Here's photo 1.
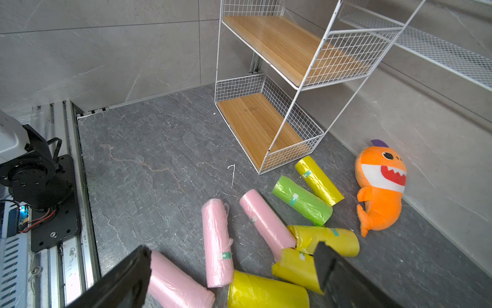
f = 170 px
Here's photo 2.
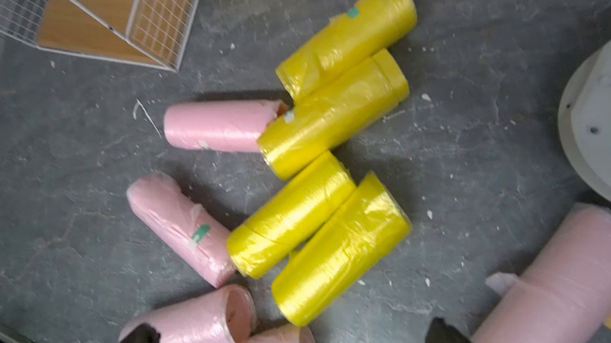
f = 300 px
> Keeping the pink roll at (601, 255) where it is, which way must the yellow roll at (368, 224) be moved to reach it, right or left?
right
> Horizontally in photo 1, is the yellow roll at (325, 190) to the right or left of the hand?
right
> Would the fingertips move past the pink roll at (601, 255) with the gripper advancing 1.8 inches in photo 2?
No
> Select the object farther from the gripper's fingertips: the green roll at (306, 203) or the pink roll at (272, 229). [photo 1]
green roll
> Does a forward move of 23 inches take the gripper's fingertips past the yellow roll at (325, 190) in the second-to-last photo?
Yes
